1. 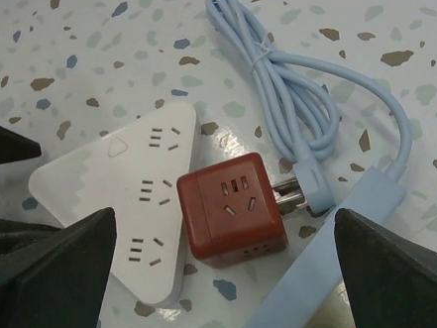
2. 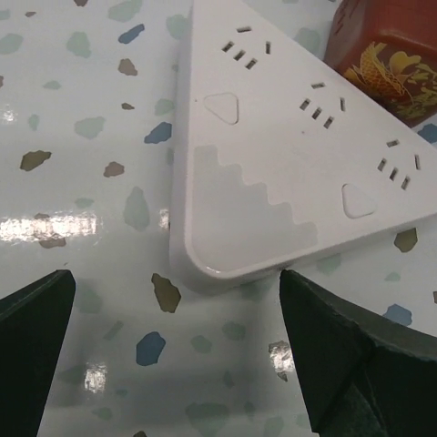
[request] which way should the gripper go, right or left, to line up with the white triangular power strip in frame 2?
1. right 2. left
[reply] 1.
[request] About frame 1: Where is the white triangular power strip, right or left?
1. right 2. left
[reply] 2.
